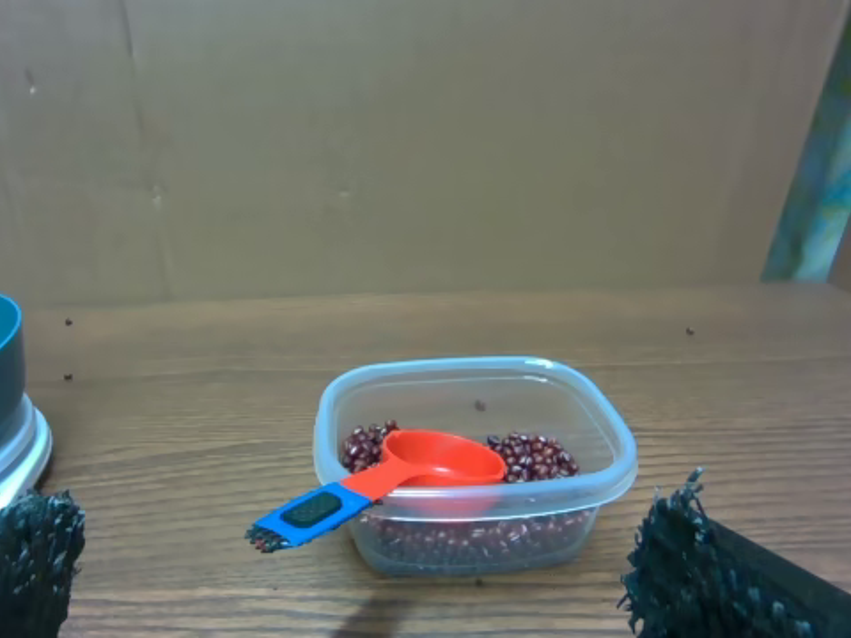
how far from the orange scoop at [442, 456] are the gripper tips right now
Don't use digits.
Twenty-three centimetres.
